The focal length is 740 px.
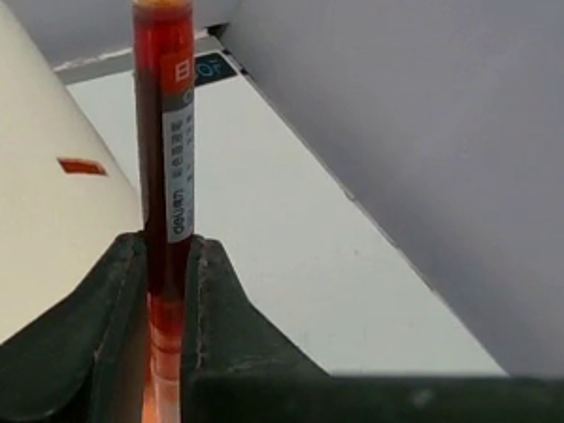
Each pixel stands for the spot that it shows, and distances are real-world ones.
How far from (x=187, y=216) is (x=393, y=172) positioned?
22.61 inches

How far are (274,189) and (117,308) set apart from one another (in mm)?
535

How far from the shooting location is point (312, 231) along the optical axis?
628 mm

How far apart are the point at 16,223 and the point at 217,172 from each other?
0.41 m

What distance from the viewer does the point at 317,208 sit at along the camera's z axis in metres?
0.65

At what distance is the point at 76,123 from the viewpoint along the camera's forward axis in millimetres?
270

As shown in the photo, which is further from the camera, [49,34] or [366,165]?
[366,165]

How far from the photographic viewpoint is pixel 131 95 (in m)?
0.63

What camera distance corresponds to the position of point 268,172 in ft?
2.13

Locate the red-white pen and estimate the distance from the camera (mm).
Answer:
(159,129), 118 mm

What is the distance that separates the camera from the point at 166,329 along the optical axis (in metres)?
0.15

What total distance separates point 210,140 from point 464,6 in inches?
9.22

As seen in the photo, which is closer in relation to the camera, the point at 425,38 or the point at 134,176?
the point at 134,176

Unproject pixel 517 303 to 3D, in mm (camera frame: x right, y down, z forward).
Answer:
(197, 76, 654)

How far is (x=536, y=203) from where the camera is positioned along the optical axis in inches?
24.17

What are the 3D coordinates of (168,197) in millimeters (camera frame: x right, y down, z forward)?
(-20, -3, 129)

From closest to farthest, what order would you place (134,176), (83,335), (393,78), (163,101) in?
(83,335)
(163,101)
(134,176)
(393,78)

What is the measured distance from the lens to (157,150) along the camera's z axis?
0.398 feet
